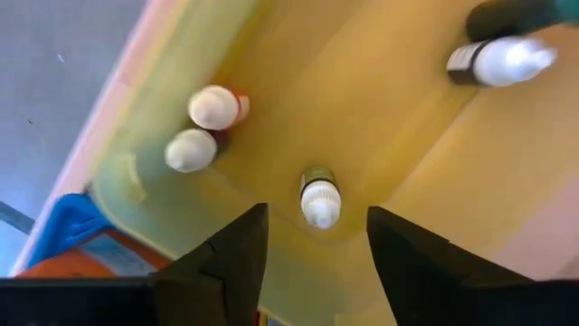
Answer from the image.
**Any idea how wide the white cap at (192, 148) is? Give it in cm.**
2.0 centimeters

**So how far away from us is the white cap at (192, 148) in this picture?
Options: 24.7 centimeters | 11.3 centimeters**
11.3 centimeters

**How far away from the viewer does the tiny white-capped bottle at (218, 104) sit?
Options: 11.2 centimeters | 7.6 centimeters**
11.2 centimeters

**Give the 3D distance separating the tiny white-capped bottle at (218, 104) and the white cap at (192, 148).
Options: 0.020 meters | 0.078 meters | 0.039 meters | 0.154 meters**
0.020 meters

